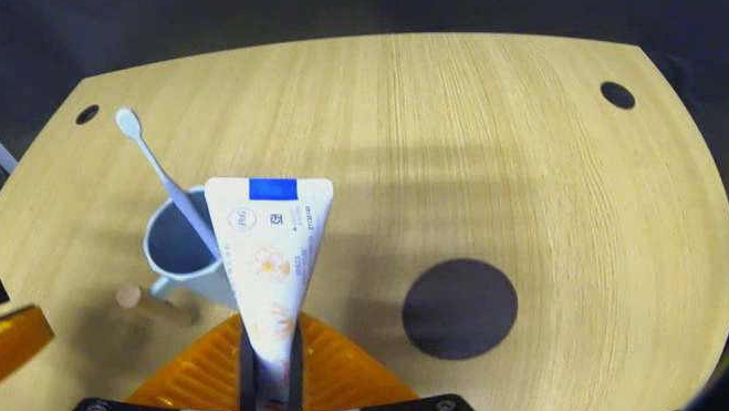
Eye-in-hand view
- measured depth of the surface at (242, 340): 12.0 cm
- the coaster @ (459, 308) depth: 26.4 cm
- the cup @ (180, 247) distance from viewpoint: 23.3 cm
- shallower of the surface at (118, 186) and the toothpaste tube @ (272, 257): the toothpaste tube @ (272, 257)
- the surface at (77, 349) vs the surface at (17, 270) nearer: the surface at (77, 349)
